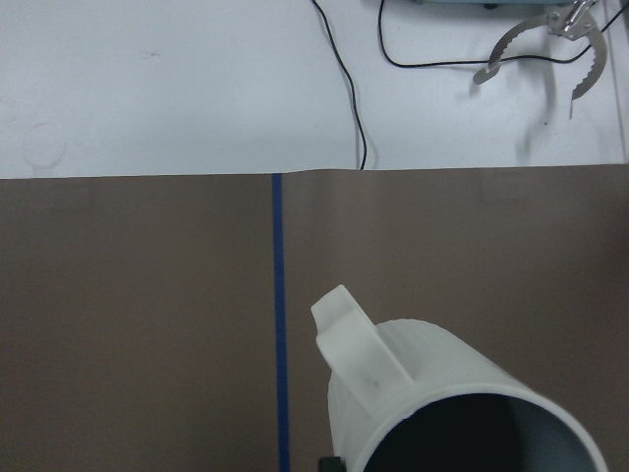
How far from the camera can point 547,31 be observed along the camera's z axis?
564mm

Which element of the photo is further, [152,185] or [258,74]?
[258,74]

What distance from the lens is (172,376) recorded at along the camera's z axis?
43.7cm

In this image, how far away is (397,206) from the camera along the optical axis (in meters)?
0.445

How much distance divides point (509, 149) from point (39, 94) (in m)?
0.600

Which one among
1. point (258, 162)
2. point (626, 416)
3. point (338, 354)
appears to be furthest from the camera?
point (258, 162)

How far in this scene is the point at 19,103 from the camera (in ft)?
1.941

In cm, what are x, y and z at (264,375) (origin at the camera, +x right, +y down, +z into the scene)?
(-4.7, 12.9, 43.3)

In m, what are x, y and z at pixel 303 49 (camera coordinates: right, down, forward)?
(-0.015, -0.241, 0.584)

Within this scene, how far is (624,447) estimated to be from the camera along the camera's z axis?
16.01 inches

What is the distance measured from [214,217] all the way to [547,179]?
326mm

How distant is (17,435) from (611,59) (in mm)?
779

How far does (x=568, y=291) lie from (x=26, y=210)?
539 millimetres

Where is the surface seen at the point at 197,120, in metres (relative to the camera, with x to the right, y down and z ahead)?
(-0.149, -0.149, 0.578)

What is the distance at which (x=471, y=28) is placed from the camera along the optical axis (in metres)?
0.571

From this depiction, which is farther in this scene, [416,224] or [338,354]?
[416,224]

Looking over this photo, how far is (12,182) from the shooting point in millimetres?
470

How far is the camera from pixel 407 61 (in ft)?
1.884

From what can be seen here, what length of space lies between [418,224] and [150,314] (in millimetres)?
274

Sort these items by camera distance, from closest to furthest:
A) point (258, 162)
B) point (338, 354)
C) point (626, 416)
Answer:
point (338, 354), point (626, 416), point (258, 162)

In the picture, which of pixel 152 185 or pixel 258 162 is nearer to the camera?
pixel 152 185

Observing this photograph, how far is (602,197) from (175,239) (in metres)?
0.415

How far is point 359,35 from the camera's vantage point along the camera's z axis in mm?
582
